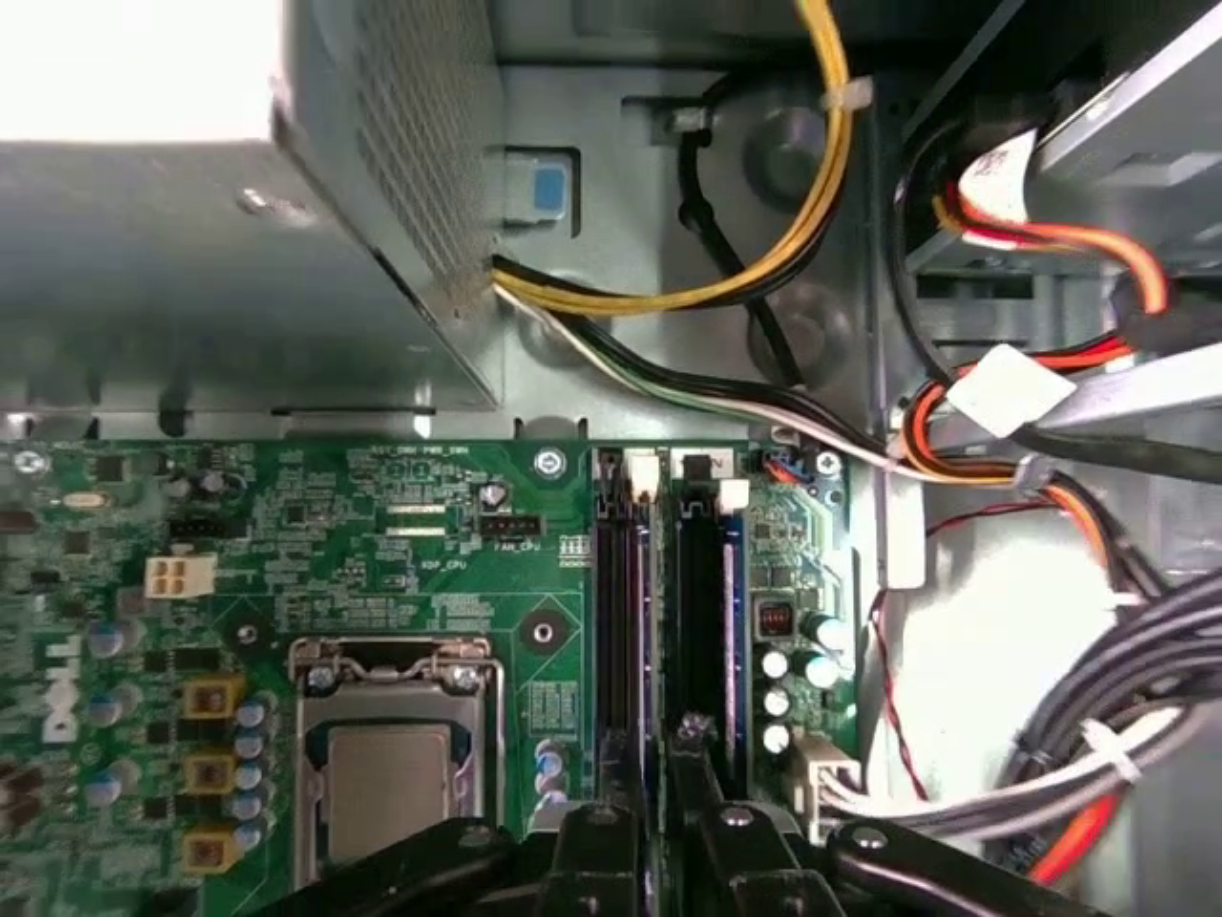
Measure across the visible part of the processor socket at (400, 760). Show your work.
True size ≈ 5.1 cm
Opposite edges: (296, 763), (502, 759)
Size in the image = sqrt((502 - 296)^2 + (763 - 759)^2) = 206 px
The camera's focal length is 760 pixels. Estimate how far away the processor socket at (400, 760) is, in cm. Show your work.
Distance = focal length * true size / size in the image = 760 * 5.1 / 206 = 18.8 cm
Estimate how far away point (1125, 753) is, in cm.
14.2
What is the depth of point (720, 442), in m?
0.201
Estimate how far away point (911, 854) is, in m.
0.091
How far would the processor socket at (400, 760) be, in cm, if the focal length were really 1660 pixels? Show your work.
Distance = focal length * true size / size in the image = 1660 * 5.1 / 206 = 41.1 cm
